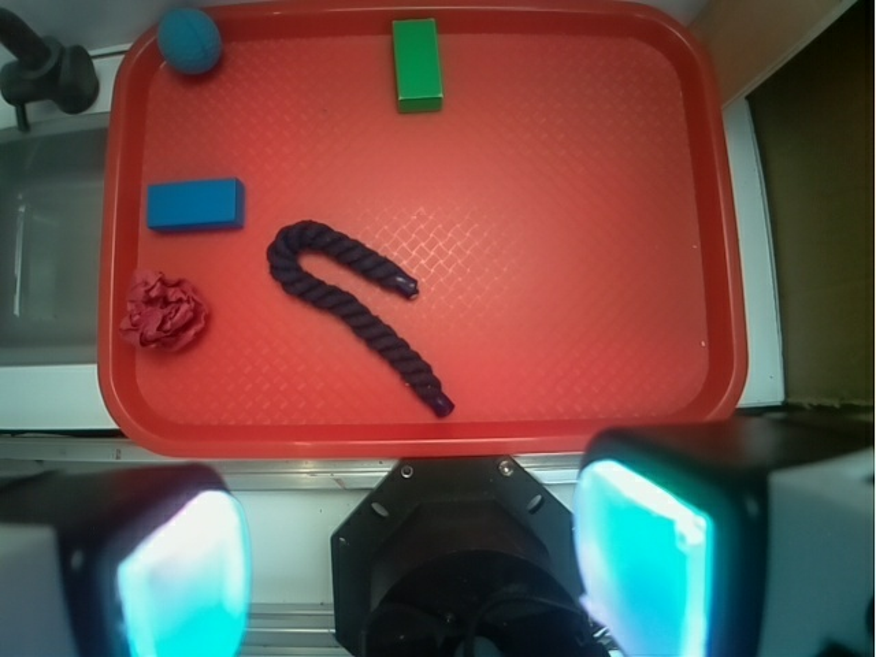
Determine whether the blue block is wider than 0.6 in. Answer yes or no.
yes
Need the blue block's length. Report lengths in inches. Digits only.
2.5
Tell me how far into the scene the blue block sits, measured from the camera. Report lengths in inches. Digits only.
11.0
